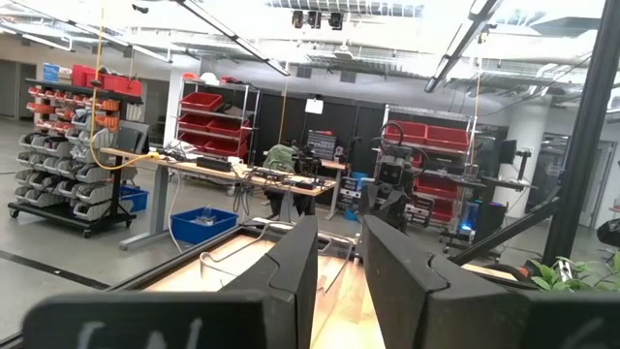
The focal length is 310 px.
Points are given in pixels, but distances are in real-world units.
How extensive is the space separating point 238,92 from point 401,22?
8.583 feet

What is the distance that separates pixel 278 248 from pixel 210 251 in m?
0.673

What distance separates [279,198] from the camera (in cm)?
311.5

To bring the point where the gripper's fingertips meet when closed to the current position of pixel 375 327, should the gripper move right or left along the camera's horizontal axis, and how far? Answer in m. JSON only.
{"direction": "right", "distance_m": 0.091}

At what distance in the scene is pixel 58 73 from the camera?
2580mm

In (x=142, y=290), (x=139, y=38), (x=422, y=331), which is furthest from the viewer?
(x=139, y=38)

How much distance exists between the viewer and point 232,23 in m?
4.216

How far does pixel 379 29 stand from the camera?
152.66 inches

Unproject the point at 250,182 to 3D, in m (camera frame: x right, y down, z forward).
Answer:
(-0.453, 0.037, 2.287)

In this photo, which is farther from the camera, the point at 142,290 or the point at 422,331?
the point at 142,290

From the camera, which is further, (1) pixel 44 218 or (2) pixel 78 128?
(1) pixel 44 218

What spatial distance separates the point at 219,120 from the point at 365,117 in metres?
2.186

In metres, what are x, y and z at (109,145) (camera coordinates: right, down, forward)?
(-1.665, -0.260, 2.556)

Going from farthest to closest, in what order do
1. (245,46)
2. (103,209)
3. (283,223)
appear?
(245,46) > (103,209) > (283,223)

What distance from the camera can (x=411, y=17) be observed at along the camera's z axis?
355.2cm

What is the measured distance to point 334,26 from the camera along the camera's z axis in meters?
3.844

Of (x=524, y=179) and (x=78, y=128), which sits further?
(x=524, y=179)

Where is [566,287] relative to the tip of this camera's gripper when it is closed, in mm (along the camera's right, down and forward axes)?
(383, 151, 371)

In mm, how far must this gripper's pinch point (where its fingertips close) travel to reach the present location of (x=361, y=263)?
688

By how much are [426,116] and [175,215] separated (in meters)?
3.744

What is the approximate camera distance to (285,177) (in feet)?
8.226

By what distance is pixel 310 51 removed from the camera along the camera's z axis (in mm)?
4732

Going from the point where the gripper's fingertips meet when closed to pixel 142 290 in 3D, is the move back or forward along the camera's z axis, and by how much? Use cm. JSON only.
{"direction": "forward", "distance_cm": 39.0}

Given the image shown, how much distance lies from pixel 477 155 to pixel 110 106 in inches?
168.67

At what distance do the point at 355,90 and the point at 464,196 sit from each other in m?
2.320

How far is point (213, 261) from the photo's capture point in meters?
0.649

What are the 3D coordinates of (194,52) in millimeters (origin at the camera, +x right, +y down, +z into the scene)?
(-2011, -2118, 5300)
